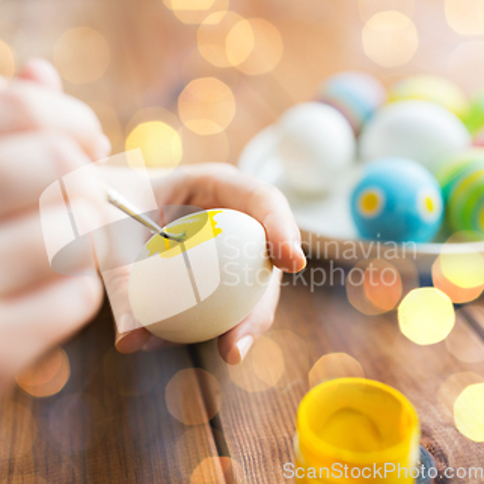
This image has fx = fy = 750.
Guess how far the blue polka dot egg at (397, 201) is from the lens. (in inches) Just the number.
13.9
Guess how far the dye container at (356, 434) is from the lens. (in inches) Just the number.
9.4
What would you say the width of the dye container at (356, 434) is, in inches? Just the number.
1.5
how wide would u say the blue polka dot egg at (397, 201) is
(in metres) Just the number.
0.044
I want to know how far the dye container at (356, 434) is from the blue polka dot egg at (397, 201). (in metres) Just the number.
0.145
